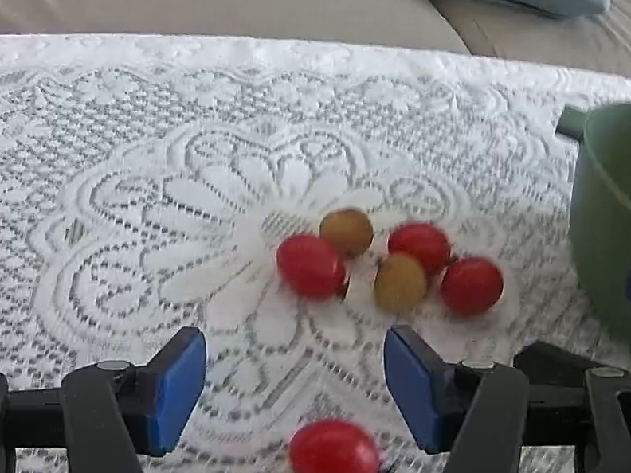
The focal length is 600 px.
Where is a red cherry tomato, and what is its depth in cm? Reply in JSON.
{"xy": [331, 455], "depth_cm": 19.1}
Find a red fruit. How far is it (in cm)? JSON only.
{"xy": [473, 283], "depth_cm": 27.4}
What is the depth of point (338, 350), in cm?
26.0
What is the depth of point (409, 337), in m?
0.142
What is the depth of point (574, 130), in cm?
29.1
